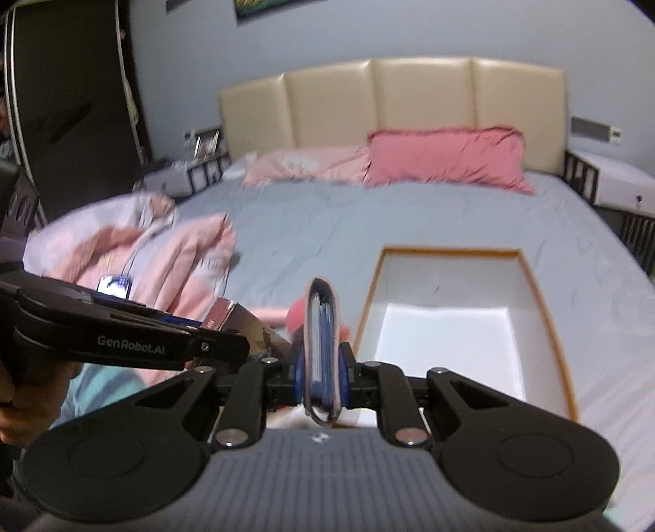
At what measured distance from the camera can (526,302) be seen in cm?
35.9

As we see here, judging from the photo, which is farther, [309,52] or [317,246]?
[309,52]

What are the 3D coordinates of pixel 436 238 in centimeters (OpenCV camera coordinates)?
(28.3, -9.0, 72.4)

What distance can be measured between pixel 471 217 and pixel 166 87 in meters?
2.143

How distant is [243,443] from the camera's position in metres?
0.053

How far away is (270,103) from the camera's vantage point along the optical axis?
1478 mm

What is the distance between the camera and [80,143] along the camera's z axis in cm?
141.6

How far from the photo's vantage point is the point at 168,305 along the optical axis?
1.720 ft

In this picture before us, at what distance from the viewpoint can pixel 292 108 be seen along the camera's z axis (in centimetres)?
146.7

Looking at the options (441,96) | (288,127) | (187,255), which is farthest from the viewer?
(288,127)

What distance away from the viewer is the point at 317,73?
131.4cm

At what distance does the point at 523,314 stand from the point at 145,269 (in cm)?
64.9

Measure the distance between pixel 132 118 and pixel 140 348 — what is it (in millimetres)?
2459

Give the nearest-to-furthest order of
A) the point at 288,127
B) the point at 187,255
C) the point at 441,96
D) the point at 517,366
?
the point at 517,366
the point at 187,255
the point at 441,96
the point at 288,127

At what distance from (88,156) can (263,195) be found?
1.433 metres

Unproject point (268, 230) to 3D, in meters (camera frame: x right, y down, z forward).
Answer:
(-0.160, -0.133, 0.909)

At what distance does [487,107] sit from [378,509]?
152.1 centimetres

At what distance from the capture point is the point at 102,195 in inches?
65.22

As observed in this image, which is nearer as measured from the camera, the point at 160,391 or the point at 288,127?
the point at 160,391

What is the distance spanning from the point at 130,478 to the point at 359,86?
157.8cm

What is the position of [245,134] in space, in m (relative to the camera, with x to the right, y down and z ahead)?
(-0.448, -0.821, 1.633)

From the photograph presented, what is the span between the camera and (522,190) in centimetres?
93.7

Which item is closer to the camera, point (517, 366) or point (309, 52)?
point (517, 366)
